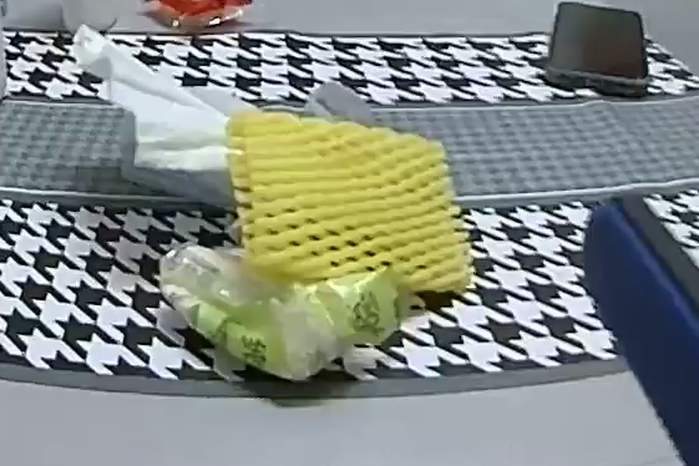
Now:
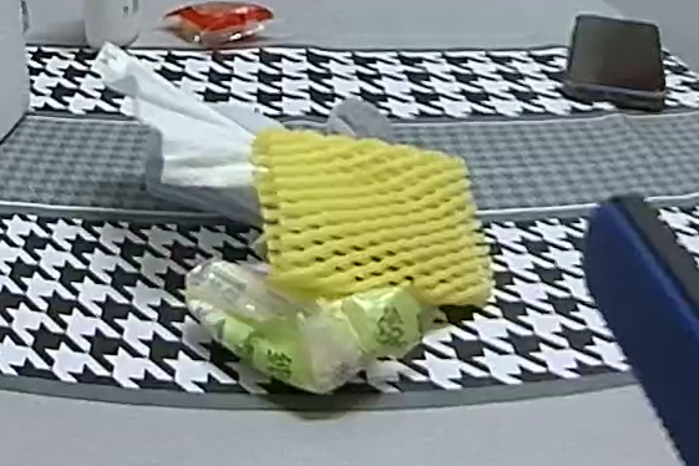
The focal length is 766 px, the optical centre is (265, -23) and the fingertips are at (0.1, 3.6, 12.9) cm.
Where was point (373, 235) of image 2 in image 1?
[349, 219]
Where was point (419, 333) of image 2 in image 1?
[396, 319]
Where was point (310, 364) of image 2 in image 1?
[285, 350]
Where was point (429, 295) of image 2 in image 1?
[407, 282]
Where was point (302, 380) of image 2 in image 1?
[276, 367]
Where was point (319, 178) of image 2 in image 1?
[295, 161]
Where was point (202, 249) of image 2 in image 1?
[178, 234]
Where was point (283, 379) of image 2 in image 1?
[257, 365]
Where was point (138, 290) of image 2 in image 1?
[113, 276]
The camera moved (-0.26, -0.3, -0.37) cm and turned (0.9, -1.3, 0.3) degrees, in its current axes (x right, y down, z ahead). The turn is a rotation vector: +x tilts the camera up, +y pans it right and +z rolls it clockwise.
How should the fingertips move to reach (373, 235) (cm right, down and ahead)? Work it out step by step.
Match in image 1: (349, 219)
Lens distortion: small
With the camera's turn undone = (349, 219) rotated by (-0.9, 1.3, -0.3) degrees = (368, 233)
Shift in x = 368 - 373 = -5 px, too small to triangulate
Estimated depth: about 28.3 cm
Right of the camera: about 4.2 cm
Down from the camera: about 10.0 cm
From the fingertips = (right, down, depth) - fingertips = (4.2, 10.0, 28.3) - (0.1, 3.6, 12.9) = (4.1, 6.4, 15.4) cm
Between the fingers? no
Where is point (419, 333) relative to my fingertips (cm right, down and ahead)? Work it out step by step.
Match in image 1: (396, 319)
Lens distortion: too large to triangulate
Estimated depth: about 25.7 cm
Right of the camera: about 5.7 cm
Down from the camera: about 13.1 cm
From the fingertips = (right, down, depth) - fingertips = (5.7, 13.1, 25.7) - (0.1, 3.6, 12.9) = (5.6, 9.5, 12.8) cm
Between the fingers? no
